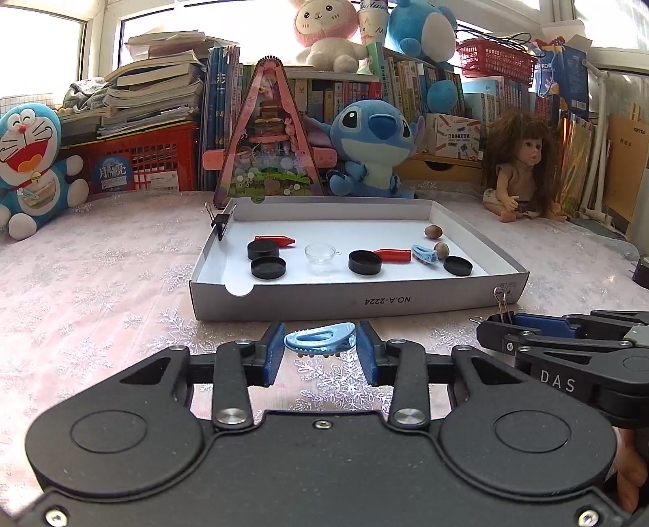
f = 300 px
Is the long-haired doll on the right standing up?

No, the doll is sitting down.

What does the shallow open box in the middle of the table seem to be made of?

It seems to be made of cardboard.

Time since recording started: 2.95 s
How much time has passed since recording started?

2.95 s

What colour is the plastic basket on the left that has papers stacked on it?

The basket is red.

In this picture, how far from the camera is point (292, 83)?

0.528 m

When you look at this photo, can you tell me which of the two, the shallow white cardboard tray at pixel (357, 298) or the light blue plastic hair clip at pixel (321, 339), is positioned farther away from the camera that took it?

the shallow white cardboard tray

